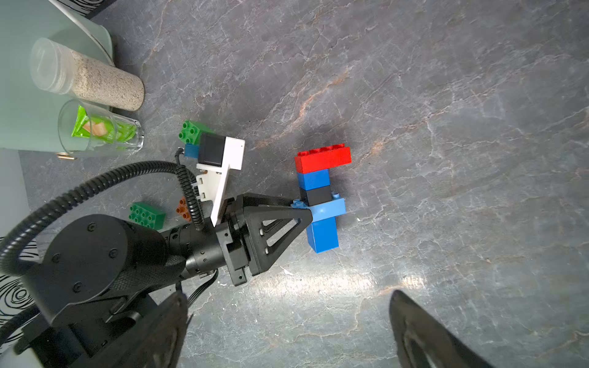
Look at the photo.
tool tip to the light blue crosspiece at (x=329, y=210): 16.8cm.
